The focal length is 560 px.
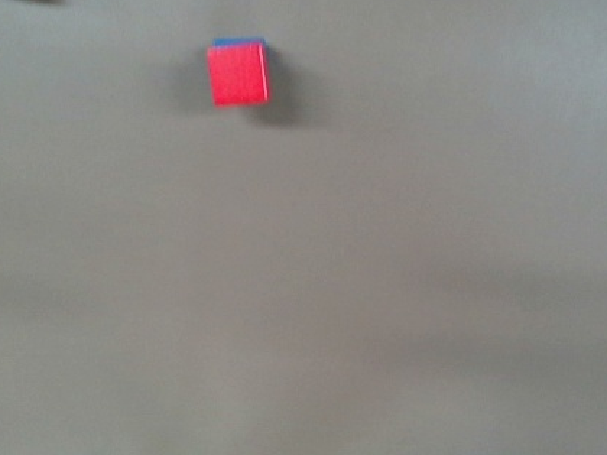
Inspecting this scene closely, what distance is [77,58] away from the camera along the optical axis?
589mm

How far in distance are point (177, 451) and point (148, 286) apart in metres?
0.226

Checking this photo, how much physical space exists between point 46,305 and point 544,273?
58.2 cm

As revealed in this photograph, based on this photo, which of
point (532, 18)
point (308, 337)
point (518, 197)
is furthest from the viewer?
point (308, 337)

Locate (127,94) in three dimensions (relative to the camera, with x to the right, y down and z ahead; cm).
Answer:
(-18.3, -13.8, 59.7)

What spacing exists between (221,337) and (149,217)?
0.164m

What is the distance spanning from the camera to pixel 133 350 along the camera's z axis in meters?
0.666

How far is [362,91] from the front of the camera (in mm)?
596

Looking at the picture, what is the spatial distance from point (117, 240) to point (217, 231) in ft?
0.373

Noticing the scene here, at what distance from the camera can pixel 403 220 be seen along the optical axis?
62.8 cm

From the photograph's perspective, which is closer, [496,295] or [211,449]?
[496,295]

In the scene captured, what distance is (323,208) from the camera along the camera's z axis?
625 millimetres

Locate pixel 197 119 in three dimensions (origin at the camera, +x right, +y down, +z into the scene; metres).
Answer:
(-0.112, -0.114, 0.603)

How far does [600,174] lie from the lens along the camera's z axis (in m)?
0.615

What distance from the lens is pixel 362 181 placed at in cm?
61.8

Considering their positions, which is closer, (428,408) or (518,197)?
(518,197)

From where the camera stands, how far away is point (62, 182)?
2.031ft

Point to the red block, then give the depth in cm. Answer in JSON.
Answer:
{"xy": [239, 72], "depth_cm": 52.4}

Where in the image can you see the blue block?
(239, 42)
